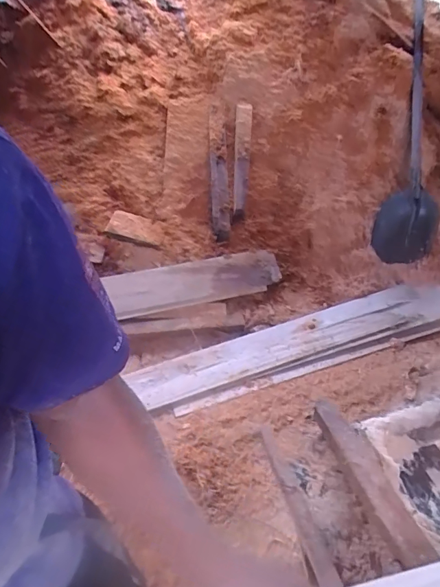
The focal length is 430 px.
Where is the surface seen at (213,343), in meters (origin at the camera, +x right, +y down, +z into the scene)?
(-0.023, 0.189, 1.630)

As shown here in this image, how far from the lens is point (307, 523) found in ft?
2.44

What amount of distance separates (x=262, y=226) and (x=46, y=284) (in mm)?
1672

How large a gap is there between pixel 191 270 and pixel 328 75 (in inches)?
41.85

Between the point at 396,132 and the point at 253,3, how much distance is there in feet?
2.84

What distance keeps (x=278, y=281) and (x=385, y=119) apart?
2.868ft

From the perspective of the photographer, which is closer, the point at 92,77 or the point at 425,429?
the point at 425,429

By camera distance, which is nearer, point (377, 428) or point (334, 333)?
point (377, 428)

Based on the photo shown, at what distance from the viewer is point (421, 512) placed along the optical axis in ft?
2.50

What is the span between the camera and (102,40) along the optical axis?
2.10 meters

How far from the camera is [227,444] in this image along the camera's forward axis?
4.385ft

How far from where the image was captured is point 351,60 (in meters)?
2.02

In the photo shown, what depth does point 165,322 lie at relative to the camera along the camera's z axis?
1643 mm

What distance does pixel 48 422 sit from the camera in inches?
14.90

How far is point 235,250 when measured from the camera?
184.0 cm

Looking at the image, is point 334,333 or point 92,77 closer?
point 334,333

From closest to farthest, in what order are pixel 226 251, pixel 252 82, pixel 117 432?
1. pixel 117 432
2. pixel 226 251
3. pixel 252 82

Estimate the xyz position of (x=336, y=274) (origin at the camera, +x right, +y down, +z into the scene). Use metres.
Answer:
(0.491, -0.078, 1.809)

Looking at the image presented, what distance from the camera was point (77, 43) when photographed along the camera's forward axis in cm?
211.0

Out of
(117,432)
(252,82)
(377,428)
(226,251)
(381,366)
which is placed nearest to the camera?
(117,432)

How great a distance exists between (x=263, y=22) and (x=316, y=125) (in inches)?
22.10

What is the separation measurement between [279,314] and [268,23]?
1366mm

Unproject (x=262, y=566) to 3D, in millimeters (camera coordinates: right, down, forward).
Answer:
(45, 286, 453)
